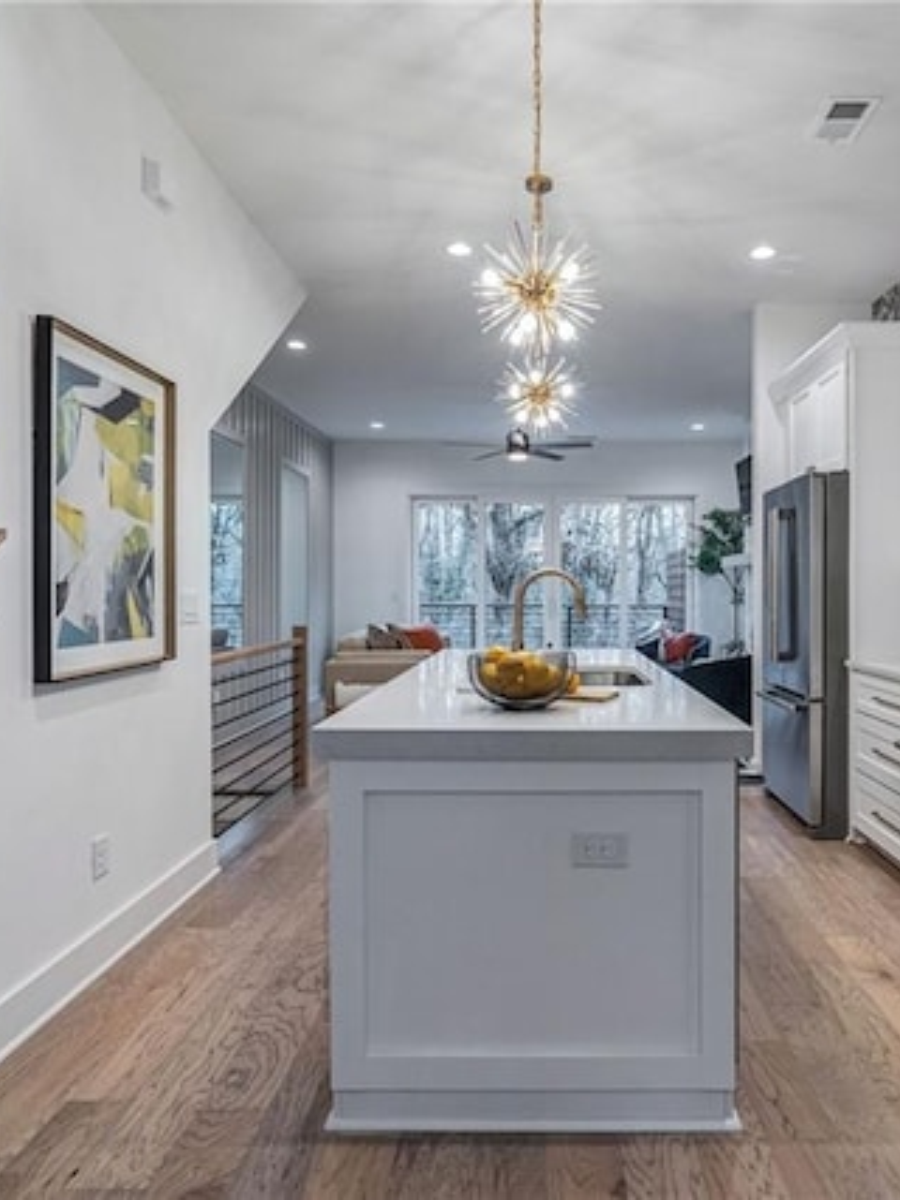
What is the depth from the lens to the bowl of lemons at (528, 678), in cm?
228.9
